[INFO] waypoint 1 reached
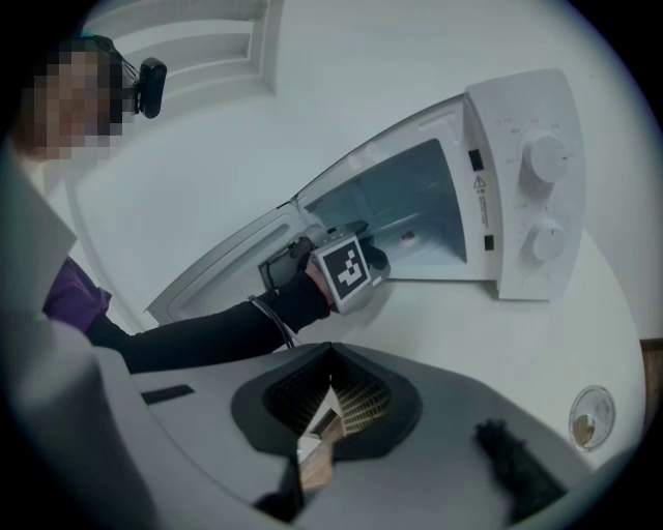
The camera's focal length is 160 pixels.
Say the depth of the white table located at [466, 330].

16.5 cm.

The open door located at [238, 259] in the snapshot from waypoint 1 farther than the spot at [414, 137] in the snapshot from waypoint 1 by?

12.6 cm.

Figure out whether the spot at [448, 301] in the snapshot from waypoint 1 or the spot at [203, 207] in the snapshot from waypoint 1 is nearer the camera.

The spot at [448, 301] in the snapshot from waypoint 1.

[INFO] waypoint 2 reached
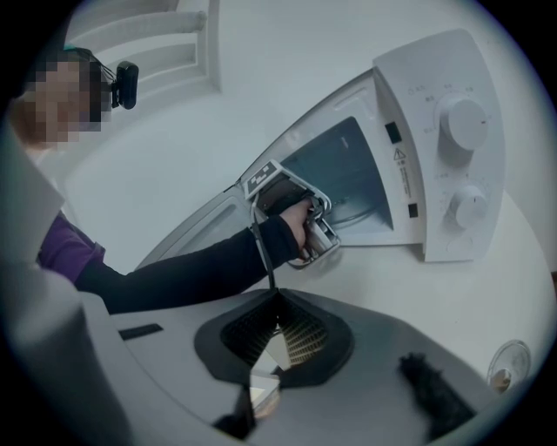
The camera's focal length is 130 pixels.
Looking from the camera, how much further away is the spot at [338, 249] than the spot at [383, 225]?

8.4 cm.

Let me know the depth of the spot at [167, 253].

21.3 cm.

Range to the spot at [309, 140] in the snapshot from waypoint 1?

58.5 cm.

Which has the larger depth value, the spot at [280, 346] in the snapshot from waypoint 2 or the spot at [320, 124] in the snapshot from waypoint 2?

The spot at [280, 346] in the snapshot from waypoint 2.

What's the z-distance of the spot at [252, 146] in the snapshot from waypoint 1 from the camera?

48.4 cm.

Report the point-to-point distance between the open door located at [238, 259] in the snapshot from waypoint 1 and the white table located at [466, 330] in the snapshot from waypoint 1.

37.7 cm.

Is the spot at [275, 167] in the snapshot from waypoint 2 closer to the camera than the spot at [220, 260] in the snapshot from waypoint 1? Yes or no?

Yes.

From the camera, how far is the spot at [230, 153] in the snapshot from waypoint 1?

43.9 cm.

